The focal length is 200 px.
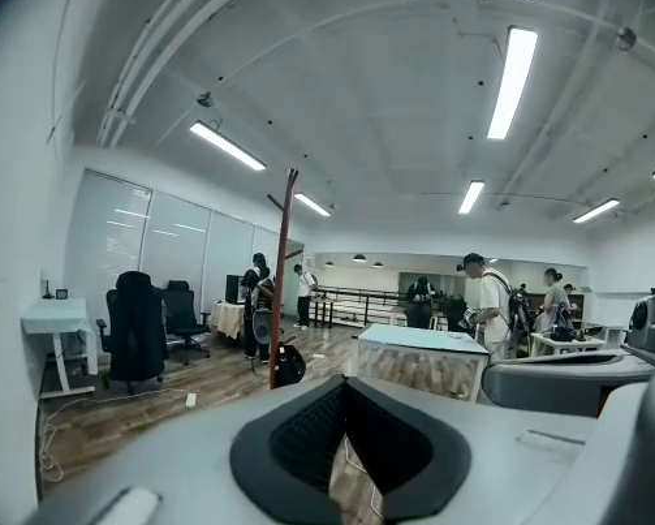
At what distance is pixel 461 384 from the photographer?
1929 millimetres

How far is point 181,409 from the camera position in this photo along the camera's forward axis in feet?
4.095

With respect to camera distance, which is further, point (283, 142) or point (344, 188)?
point (344, 188)

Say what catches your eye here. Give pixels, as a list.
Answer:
- white desk (54, 323)
- black office chair (134, 330)

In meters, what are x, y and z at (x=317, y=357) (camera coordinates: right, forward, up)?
(-0.184, 2.897, -1.501)

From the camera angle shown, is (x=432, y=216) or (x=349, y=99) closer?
(x=349, y=99)

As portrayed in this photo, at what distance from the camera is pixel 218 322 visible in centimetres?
284.3

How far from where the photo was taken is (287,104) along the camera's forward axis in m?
2.534

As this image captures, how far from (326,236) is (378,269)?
5.972 feet

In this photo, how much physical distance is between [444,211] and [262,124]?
4493 mm

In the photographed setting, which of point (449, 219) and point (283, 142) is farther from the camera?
point (449, 219)

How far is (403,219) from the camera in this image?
4995 millimetres

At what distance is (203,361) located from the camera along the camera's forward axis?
227.4 centimetres

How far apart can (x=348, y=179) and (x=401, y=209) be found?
1665mm

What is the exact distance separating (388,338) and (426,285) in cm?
232.1

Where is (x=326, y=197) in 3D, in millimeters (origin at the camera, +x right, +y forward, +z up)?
(-50, 5360, 1803)

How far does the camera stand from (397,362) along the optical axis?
9.002 ft

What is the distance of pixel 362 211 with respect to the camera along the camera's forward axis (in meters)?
5.479
